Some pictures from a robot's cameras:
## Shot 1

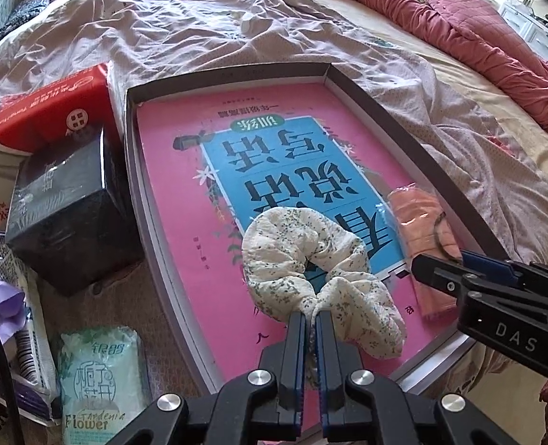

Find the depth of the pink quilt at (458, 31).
0.524 m

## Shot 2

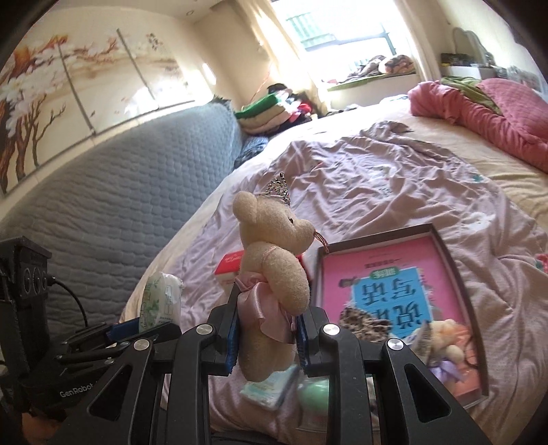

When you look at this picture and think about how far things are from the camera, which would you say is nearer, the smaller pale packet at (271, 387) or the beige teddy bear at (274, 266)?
the beige teddy bear

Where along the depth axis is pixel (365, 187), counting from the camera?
0.516 m

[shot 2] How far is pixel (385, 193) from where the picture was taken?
0.477 m

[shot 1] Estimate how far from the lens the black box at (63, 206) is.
0.124 m

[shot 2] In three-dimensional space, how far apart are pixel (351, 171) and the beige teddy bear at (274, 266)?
0.634 m

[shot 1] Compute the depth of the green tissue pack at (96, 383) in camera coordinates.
0.107 m

